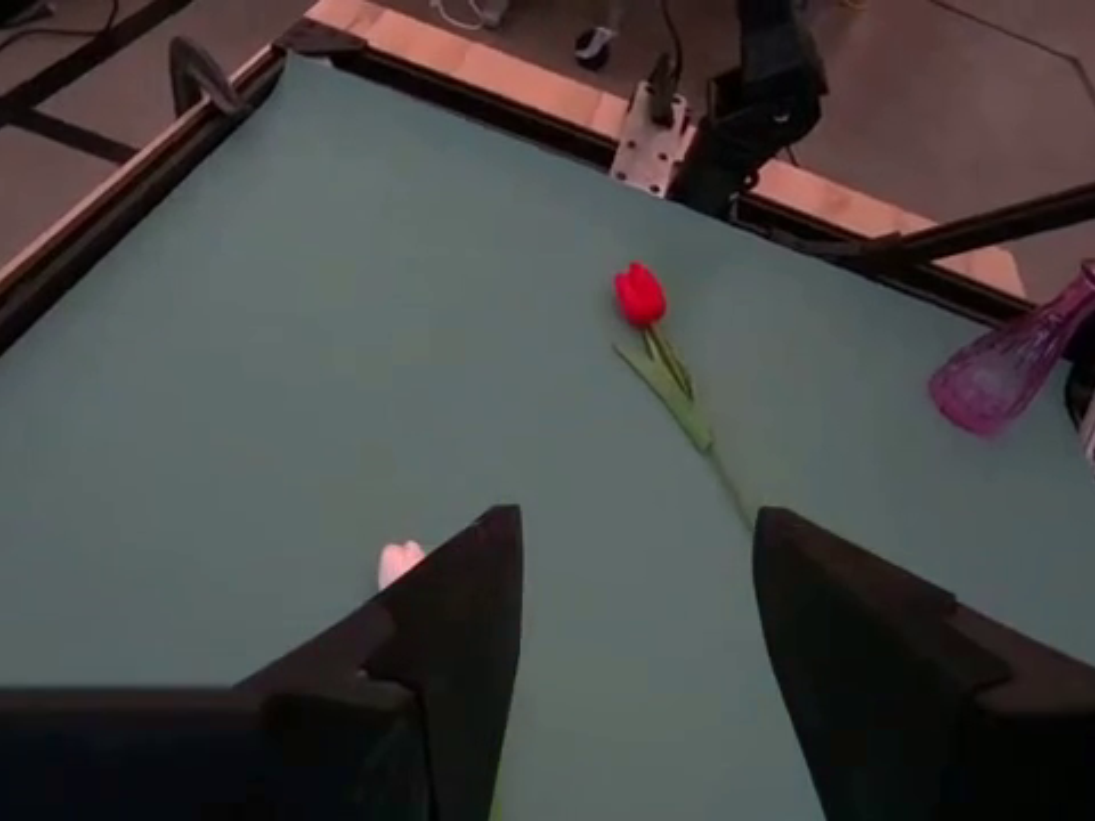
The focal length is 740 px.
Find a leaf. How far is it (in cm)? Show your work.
Position in the image: (649, 368)
Edges: (634, 352), (710, 445)
Span in the image = √((710 - 634)² + (445 - 352)²) = 120 px
True span ≈ 8.6 cm
Distance = focal length × true span / span in the image = 740 × 8.6 / 120 = 53.0 cm
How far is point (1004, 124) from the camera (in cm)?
331.7
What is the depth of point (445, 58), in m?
0.695
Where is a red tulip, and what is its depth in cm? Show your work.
Position in the image: (637, 288)
Edges: (627, 270), (653, 323)
Span in the image = √((653 - 627)² + (323 - 270)²) = 59 px
True span ≈ 4.6 cm
Distance = focal length × true span / span in the image = 740 × 4.6 / 59 = 57.7 cm
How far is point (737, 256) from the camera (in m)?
0.625
